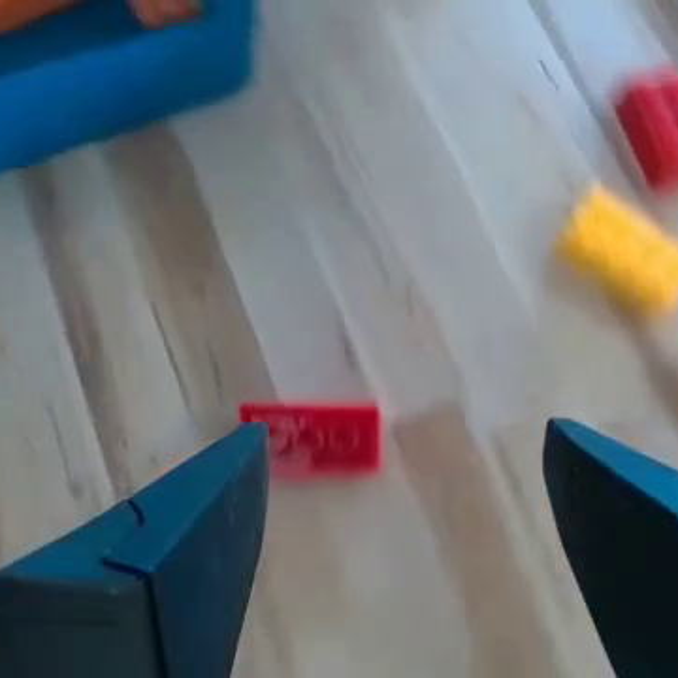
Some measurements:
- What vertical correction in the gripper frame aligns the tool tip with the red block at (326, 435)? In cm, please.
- 8 cm down.
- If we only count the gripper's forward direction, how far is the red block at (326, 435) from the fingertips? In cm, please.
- 15 cm.
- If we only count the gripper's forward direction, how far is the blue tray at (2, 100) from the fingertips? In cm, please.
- 20 cm.
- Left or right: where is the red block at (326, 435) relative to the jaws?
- Left.
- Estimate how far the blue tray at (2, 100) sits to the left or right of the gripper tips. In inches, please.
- 7 in to the left.
